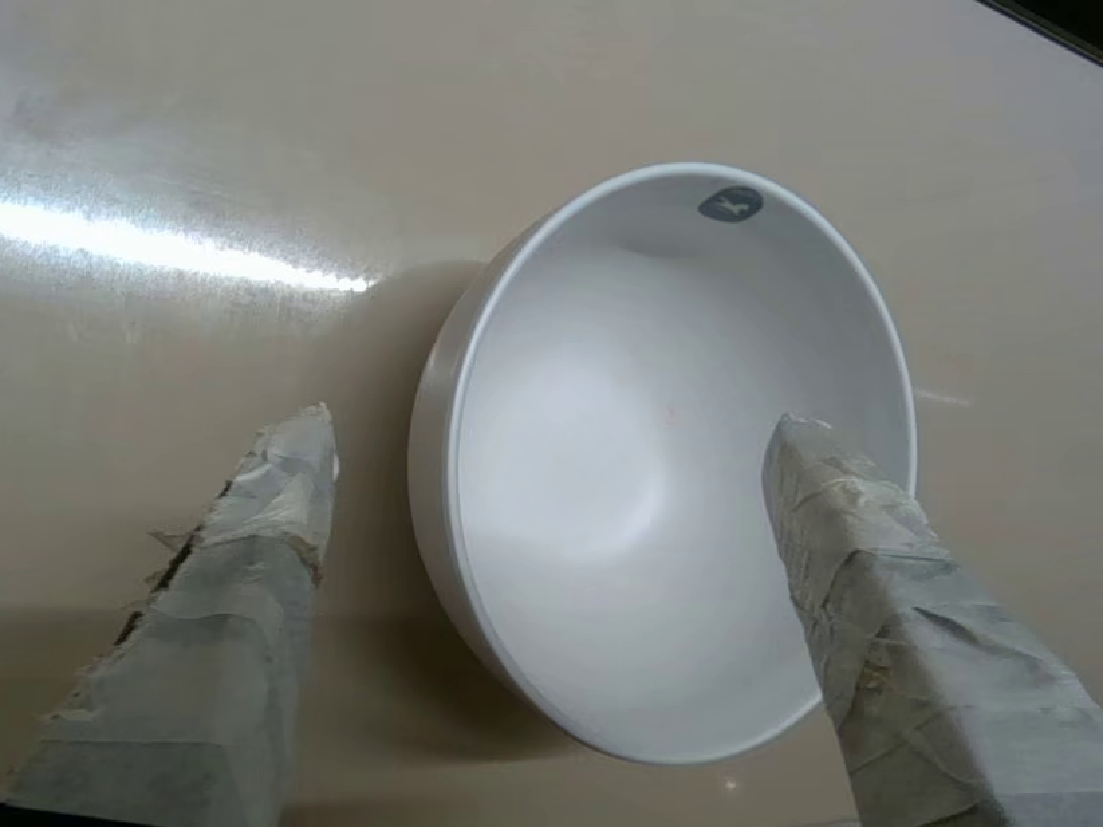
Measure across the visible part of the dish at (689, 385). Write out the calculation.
True size ≈ 11.3 cm
Endpoints: (540, 710), (780, 187)
Size in pixels = √((780 - 540)² + (710 - 187)²) = 575 px
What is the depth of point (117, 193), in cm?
17.4
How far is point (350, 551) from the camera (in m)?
0.201
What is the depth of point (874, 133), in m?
0.278
